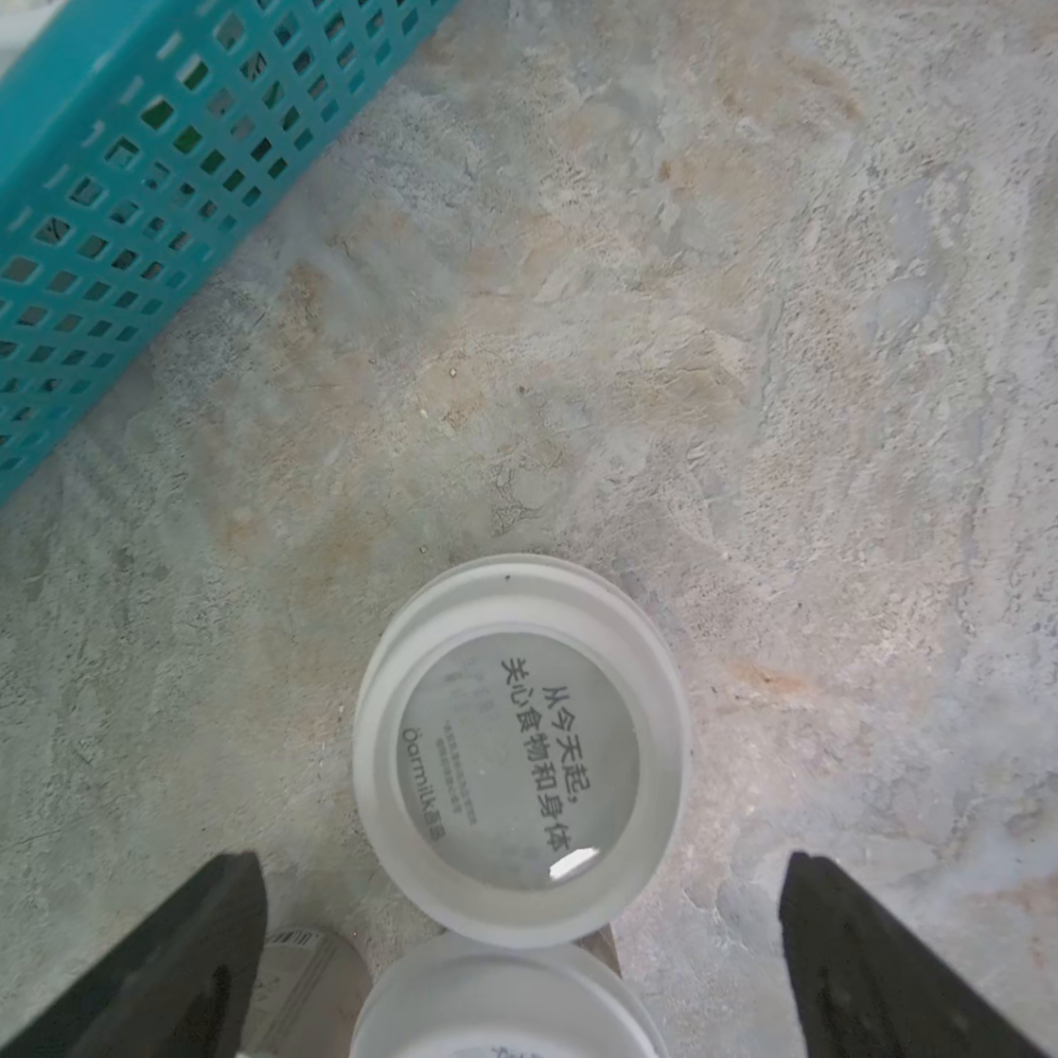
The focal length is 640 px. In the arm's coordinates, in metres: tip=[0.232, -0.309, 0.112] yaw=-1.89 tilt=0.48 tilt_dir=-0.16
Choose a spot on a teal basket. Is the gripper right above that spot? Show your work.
Teal basket: pixel (237, 34)
Where the gripper would land: (538, 792)
Error right in the image ~ -0.064 m
Error up in the image ~ 0.145 m
Image right, in the arm's axes = (cos(yaw), sin(yaw)) = (cos(-1.89), sin(-1.89)) = (-0.314, -0.949)
Image up, in the arm's axes = (-sin(yaw), cos(yaw)) = (0.949, -0.314)
Move = error right * image right + error up * image up = -0.064 * (-0.314, -0.949) + 0.145 * (0.949, -0.314) = (0.158, 0.015) m
New position = tip + move = (0.232, -0.309) + (0.158, 0.015) = (0.390, -0.294) m
Distance to move = sqrt(0.158**2 + 0.015**2) = 0.159 m
Lined up (within 0.02 m)? 0.159 >= 0.02, so no
